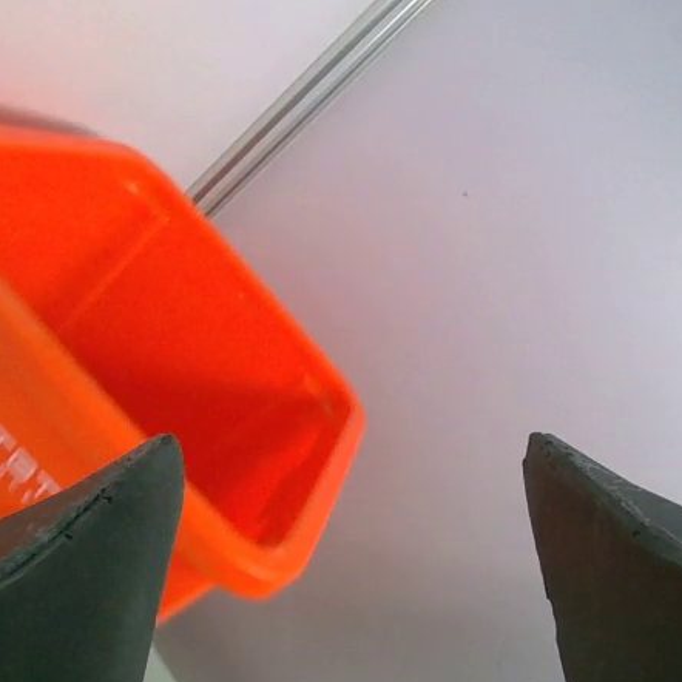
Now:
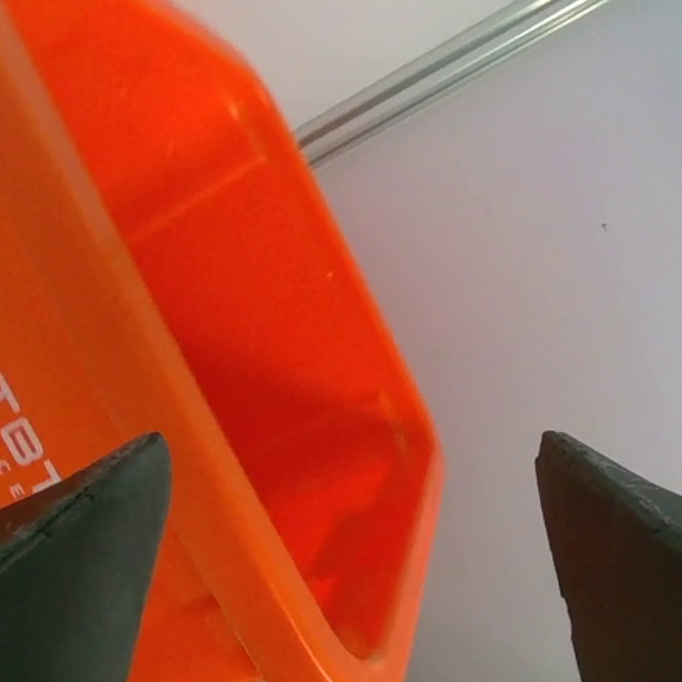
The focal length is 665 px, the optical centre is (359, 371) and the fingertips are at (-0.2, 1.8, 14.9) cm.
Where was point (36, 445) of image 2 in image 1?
[31, 464]
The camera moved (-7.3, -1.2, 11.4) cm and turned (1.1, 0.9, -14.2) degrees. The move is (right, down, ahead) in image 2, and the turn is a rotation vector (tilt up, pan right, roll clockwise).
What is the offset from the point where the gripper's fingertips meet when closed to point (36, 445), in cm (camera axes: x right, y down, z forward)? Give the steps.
In image 1: (31, 464)
Lens distortion: small
Without the rotation = (31, 464) rotated by (-1.1, -0.9, 14.2) degrees = (3, 392)
Disparity in y = 392 - 445 = -53 px
Pixels from centre = 392 - 371 = 21 px
Depth = (focal length * move down - pixels from centre * move ahead) / disparity = (665 * (-1.2) - 21 * 11.4) / (-53) = (-798 - 239.4) / (-53) = -1037.4 / (-53) = 19.6 cm
Right of the camera = (x - centre x) * depth / focal length = (36 - 359) * 19.6 / 665 = -9.5 cm
Down from the camera = (y - centre y) * depth / focal length = (445 - 371) * 19.6 / 665 = 2.2 cm
Offset = (right, down, depth) - fingertips = (-9.5, 2.2, 19.6) - (-0.2, 1.8, 14.9) = (-9.3, 0.4, 4.7) cm
Would closing now pinch that exact spot? no
